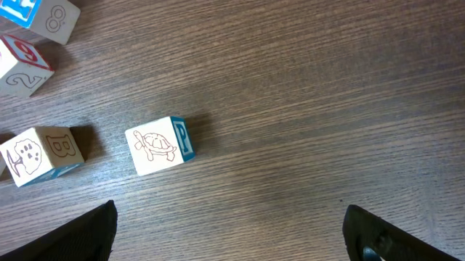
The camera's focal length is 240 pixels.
Which way does the turtle cube at (158, 138) slide in the picture if it's pulled away from the cream cube at (41, 153), left or right?
A) left B) right
B

If I crop a thin strip at a time from the left side, which of the red-numbered cube at (26, 71) or the turtle cube at (158, 138) stays in the picture longer?
A) the red-numbered cube B) the turtle cube
B

If a hand at the photo's centre reaches for the cream cube at (41, 153), does it go left or right?
A) left B) right
A

